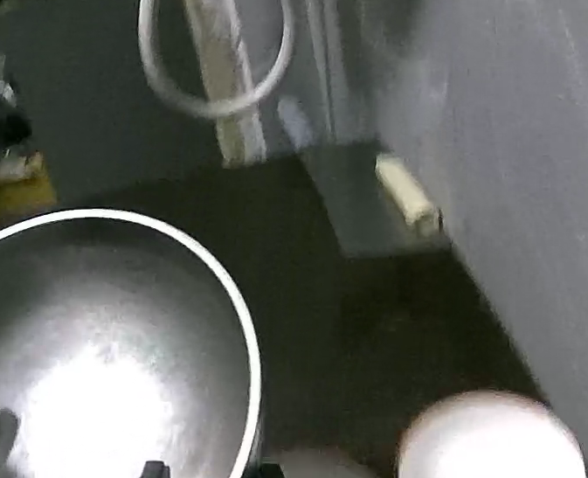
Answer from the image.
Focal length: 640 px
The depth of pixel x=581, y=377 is 290 mm.
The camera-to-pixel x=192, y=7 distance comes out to 780 mm.
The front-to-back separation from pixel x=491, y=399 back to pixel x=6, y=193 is 1344 mm.
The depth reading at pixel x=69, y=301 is 187 mm.
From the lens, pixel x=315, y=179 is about 551 mm away.
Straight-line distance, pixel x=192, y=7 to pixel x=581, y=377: 659 mm.
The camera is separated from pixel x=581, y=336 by 285 mm.
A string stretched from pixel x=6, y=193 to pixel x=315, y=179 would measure 1342 mm.
